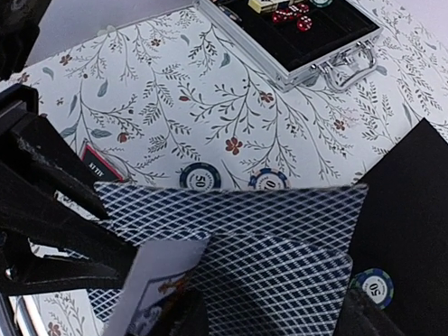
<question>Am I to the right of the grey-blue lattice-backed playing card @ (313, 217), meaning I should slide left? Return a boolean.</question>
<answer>false</answer>
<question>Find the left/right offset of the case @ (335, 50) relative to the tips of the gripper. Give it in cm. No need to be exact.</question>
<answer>right: 8 cm</answer>
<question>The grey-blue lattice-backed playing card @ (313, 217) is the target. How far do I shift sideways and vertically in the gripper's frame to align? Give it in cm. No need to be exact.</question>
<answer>right: 1 cm and up: 3 cm</answer>
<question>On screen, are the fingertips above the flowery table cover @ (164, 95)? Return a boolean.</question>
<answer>false</answer>
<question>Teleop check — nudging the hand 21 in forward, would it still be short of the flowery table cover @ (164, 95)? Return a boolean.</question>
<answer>false</answer>
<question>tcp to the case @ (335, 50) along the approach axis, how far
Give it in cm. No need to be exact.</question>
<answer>approx. 32 cm</answer>
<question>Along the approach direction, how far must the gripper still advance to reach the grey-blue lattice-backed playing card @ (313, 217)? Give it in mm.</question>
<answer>approx. 9 mm</answer>
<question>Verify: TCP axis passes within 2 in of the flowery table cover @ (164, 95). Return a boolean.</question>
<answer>false</answer>
